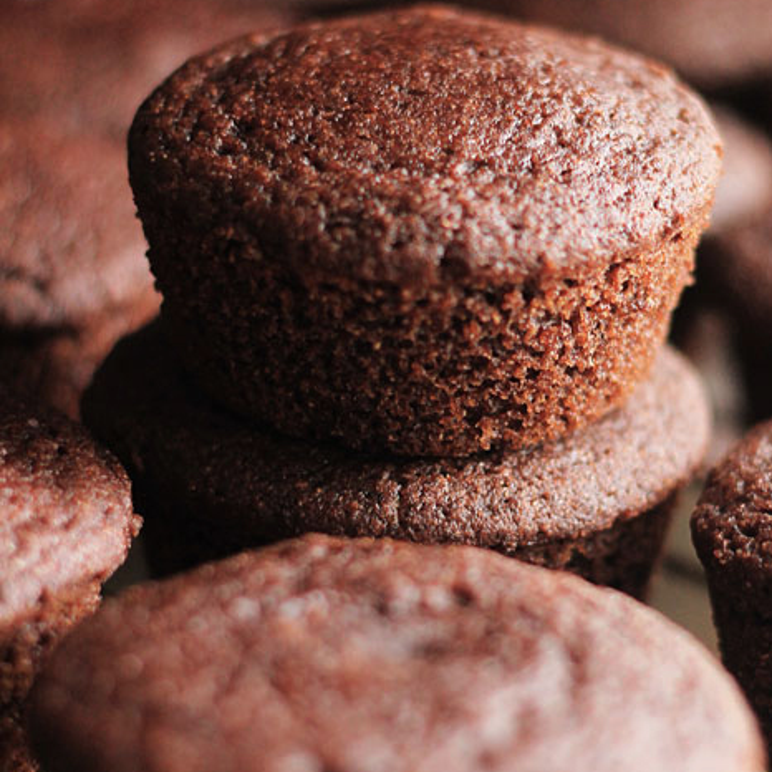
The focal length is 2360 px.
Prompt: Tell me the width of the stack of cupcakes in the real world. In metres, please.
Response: About 0.069m, judging by the image.

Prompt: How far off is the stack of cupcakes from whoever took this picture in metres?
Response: That's 0.259m.

